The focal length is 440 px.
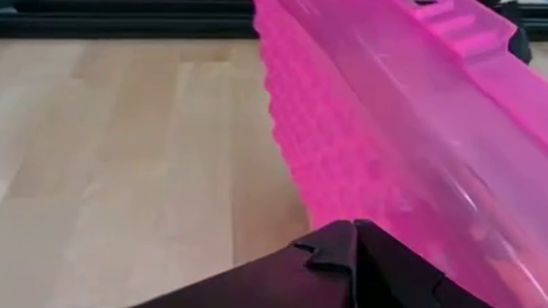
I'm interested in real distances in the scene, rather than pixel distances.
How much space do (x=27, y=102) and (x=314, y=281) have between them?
36.6 centimetres

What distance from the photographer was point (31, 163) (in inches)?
12.01

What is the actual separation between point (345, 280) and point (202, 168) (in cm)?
24.8

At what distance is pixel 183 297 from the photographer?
5.6cm

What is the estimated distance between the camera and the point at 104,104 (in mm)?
366

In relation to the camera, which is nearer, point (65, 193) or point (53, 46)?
point (65, 193)

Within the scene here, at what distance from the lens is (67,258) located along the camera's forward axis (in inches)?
9.60

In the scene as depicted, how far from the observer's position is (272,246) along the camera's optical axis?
255 millimetres

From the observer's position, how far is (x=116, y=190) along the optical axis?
28.8 cm

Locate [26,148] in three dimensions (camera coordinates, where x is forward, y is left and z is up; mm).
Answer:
(318, 175, 4)

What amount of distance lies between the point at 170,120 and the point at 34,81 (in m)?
0.14

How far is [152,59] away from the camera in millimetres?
429

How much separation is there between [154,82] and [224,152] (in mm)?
120

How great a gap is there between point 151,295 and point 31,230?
0.09 m

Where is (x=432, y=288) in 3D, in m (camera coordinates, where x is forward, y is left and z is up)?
(0.067, -0.025, -0.021)

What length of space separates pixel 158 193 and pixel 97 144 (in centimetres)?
7.2

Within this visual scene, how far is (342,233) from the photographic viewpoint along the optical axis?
0.09 m

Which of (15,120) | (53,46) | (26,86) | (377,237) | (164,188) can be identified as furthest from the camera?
(53,46)

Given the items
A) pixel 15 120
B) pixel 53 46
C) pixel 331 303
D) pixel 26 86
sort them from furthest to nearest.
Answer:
1. pixel 53 46
2. pixel 26 86
3. pixel 15 120
4. pixel 331 303

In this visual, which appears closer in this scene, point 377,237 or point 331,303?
point 331,303

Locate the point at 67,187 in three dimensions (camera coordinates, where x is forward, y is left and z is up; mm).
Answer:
(289, 133, -22)

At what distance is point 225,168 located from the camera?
1.013 ft

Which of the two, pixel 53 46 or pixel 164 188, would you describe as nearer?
pixel 164 188
